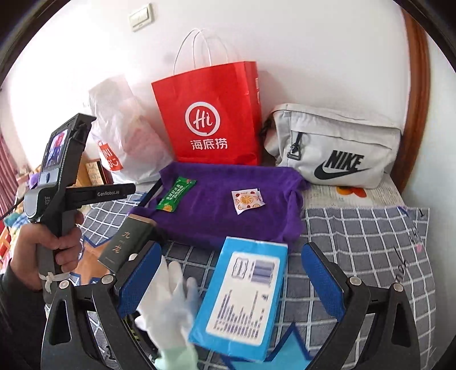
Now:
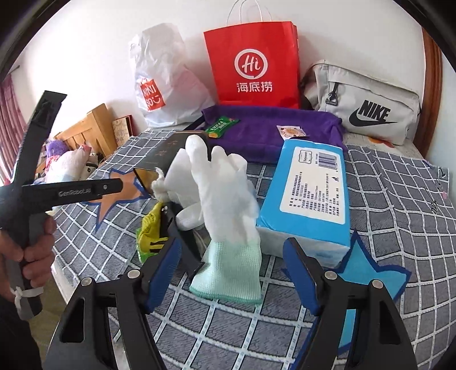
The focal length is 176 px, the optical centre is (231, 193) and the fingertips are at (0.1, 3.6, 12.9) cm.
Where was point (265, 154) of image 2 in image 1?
[210, 245]
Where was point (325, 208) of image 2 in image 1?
[245, 331]
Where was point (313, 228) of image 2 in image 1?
[231, 348]
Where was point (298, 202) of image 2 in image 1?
[221, 325]
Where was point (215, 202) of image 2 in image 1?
[155, 326]
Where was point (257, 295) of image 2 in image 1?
out of view
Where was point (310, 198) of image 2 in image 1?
[233, 321]
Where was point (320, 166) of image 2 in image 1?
[252, 282]
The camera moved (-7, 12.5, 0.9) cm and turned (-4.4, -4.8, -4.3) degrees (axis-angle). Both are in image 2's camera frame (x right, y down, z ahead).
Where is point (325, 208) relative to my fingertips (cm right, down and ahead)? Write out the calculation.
Match in image 1: (245, 331)
Lens distortion: too large to triangulate
Depth ≈ 14.7 cm
Right of the camera ≈ 8.7 cm
Down from the camera ≈ 1.4 cm
From the fingertips = (right, down, depth) − fingertips = (8.7, 1.4, 14.7) − (0.1, 3.6, 12.9) = (8.6, -2.2, 1.8) cm
If I closed now, would that point be between the fingertips? no
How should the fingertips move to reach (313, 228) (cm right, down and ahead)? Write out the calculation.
Match in image 1: (231, 348)
Lens distortion: too large to triangulate
Depth ≈ 13.7 cm
Right of the camera ≈ 7.0 cm
Down from the camera ≈ 2.9 cm
From the fingertips = (right, down, depth) − fingertips = (7.0, 2.9, 13.7) − (0.1, 3.6, 12.9) = (6.9, -0.7, 0.8) cm
If I closed now, would that point be between the fingertips? no
